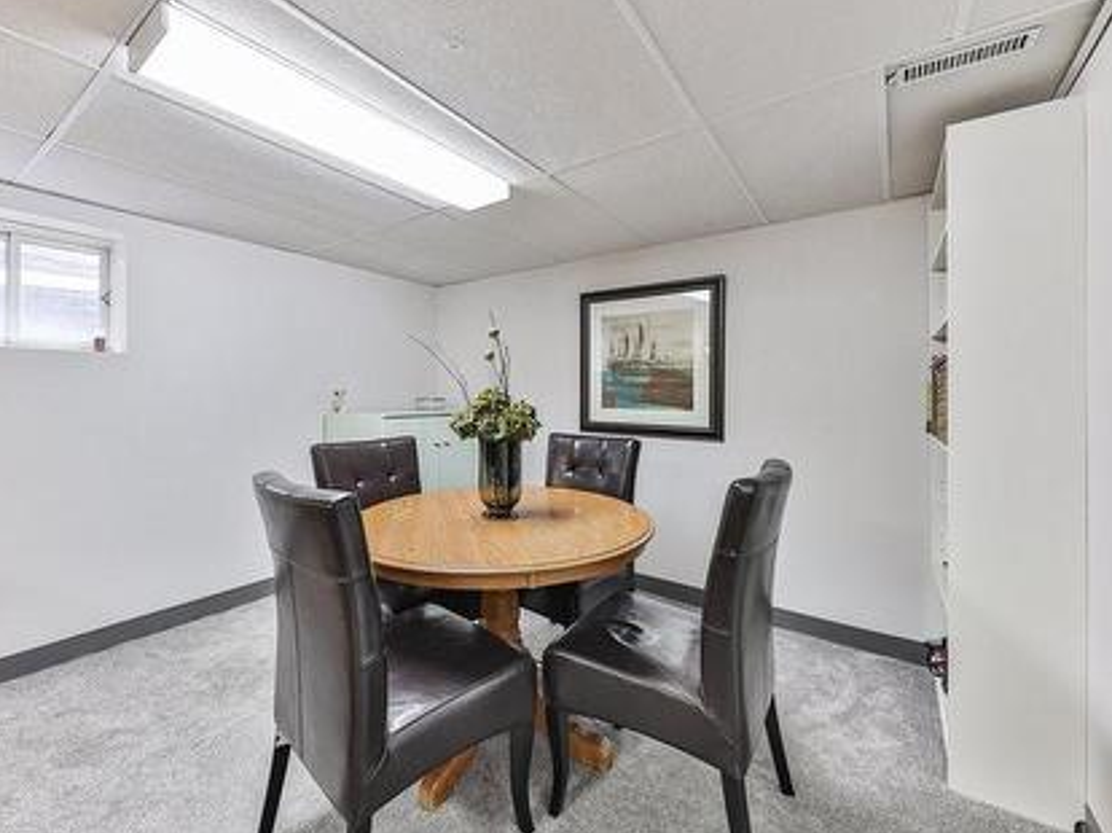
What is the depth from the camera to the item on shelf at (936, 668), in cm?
195.8
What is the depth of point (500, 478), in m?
1.912
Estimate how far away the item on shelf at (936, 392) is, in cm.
208.0
